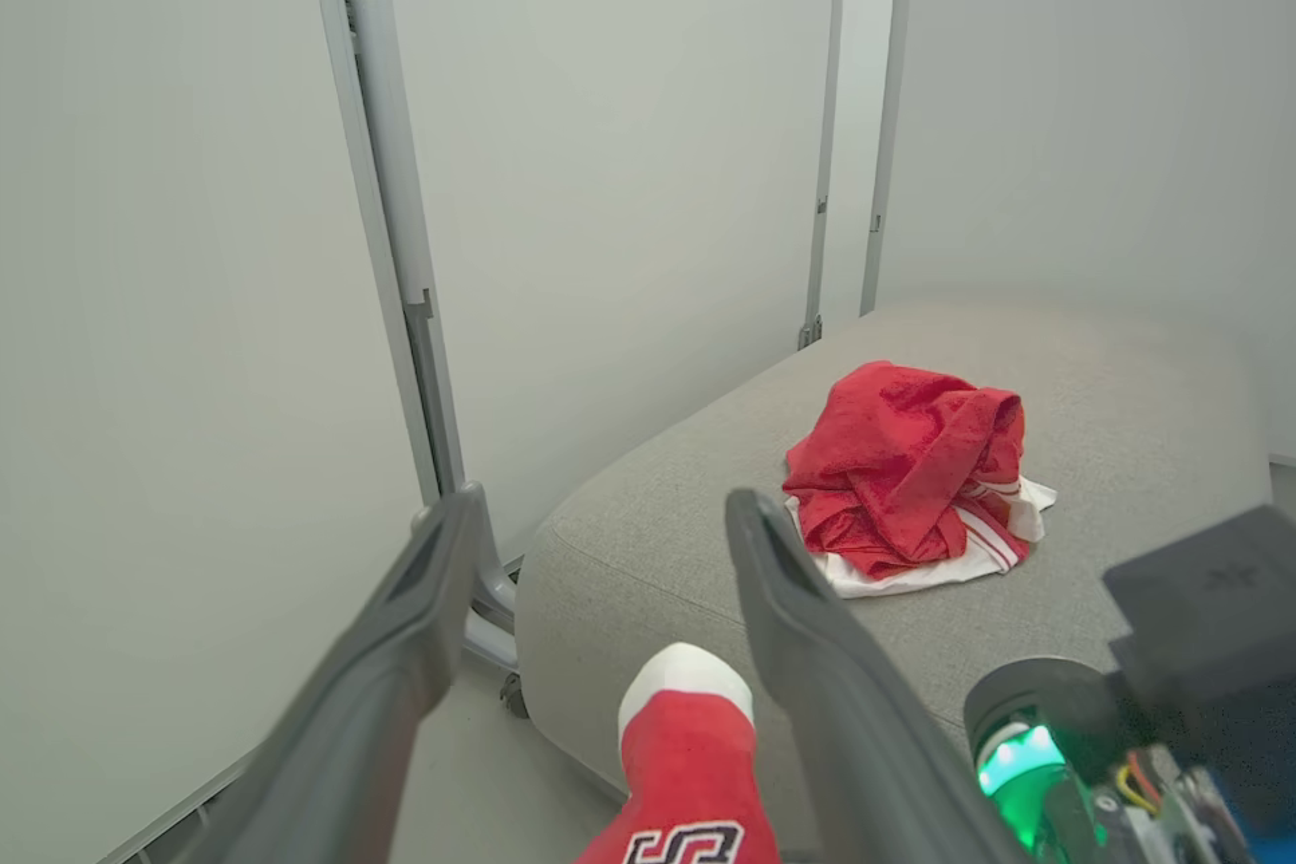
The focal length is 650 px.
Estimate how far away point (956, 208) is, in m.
1.31
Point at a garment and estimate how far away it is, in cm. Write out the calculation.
Location: (917, 507)
Edge pixels: (893, 366), (939, 583)
Apparent span = sqrt((939 - 893)^2 + (583 - 366)^2) = 222 px
Physical span ≈ 15.9 cm
Distance = focal length * physical span / apparent span = 650 * 15.9 / 222 = 46.6 cm
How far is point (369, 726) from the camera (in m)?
0.07
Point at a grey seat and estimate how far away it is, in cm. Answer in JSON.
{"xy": [1142, 417], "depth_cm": 66.1}
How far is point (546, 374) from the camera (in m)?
0.94
